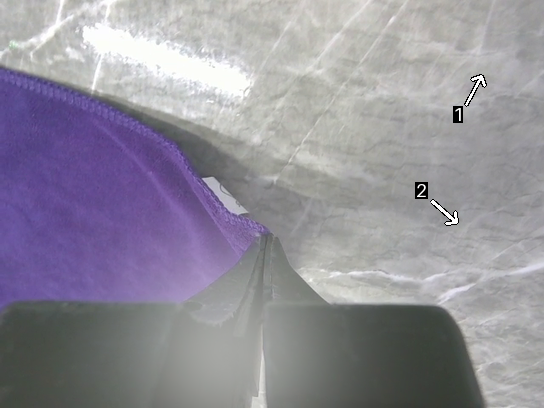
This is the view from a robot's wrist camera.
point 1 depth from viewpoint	4.8 inches
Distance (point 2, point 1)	2.7 inches
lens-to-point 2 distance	6.3 inches
